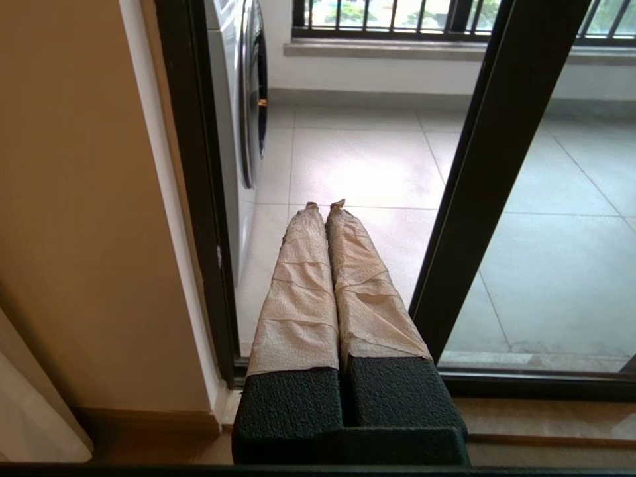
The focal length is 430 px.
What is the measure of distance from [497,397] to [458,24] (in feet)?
6.730

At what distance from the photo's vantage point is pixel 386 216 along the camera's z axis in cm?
176.4

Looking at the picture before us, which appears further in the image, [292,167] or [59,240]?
[292,167]

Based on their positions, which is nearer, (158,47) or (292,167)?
(158,47)

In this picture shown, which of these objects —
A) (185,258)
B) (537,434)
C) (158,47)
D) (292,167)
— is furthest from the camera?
(292,167)

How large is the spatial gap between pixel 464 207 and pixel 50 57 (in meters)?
0.594

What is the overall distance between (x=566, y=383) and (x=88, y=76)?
3.876 feet

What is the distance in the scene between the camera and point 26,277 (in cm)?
74.1

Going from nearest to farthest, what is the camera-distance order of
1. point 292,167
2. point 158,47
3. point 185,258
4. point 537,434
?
1. point 158,47
2. point 185,258
3. point 537,434
4. point 292,167

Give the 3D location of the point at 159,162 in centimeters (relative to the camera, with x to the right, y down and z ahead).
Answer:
(-21.2, -10.2, 56.8)

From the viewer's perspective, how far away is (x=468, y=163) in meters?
0.640

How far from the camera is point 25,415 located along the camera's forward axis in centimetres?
80.5

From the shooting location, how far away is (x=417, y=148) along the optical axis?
213.2 cm

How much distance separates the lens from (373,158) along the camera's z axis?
2069 millimetres

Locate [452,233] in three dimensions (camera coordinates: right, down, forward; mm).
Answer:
(220, -8, 729)

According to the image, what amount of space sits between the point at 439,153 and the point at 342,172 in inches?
19.49

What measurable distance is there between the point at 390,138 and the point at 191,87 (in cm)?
172.7

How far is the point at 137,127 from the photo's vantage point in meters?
0.518

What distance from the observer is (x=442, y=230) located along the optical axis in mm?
733

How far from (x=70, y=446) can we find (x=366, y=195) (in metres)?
1.365

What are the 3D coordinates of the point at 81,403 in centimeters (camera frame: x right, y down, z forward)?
(-60.2, 41.9, 105.4)

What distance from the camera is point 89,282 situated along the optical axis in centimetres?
72.9

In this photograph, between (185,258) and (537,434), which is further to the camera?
(537,434)
